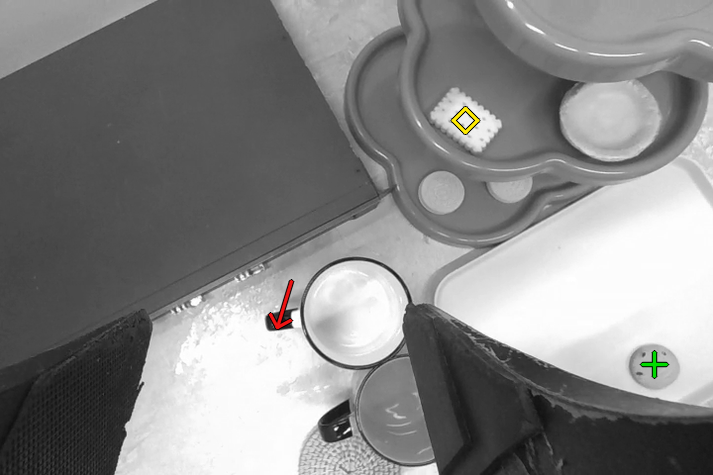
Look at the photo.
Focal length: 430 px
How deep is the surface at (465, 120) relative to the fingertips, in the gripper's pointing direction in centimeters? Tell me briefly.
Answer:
Around 18.8 cm forward.
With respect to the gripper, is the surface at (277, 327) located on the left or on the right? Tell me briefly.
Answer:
Confirmed: left.
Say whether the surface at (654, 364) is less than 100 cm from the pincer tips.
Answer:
Yes
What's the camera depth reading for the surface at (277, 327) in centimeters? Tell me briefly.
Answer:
Looks like 35.0 cm.
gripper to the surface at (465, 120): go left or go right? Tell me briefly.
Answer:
right
